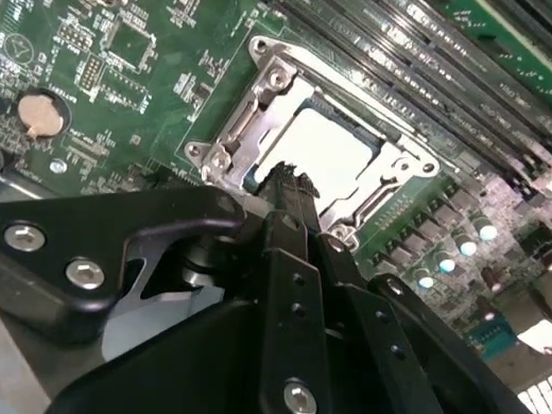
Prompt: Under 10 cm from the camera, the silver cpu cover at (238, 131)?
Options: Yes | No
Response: No

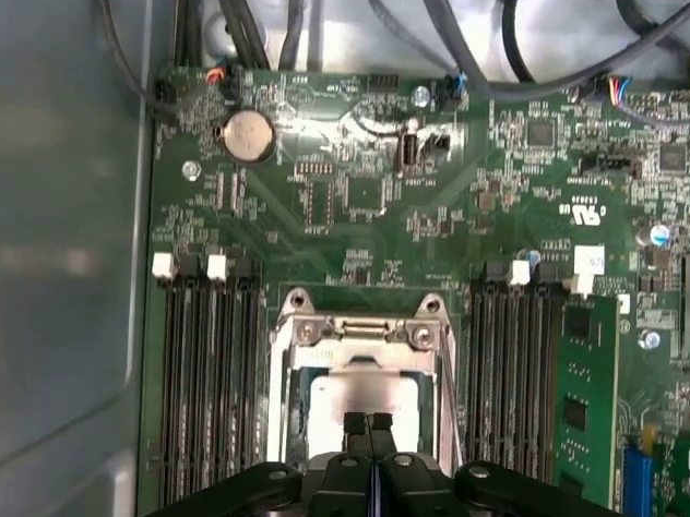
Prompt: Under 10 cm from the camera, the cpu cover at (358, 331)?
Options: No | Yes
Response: No

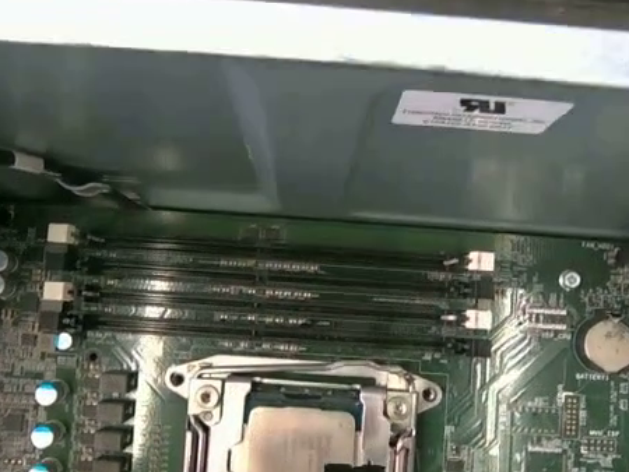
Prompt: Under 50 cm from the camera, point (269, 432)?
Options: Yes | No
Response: Yes

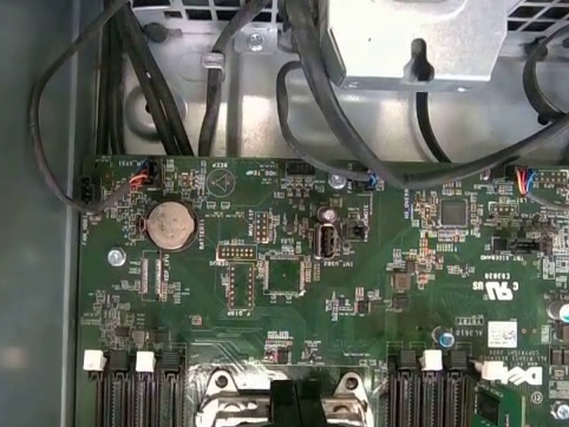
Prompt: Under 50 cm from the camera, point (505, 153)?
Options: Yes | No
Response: Yes

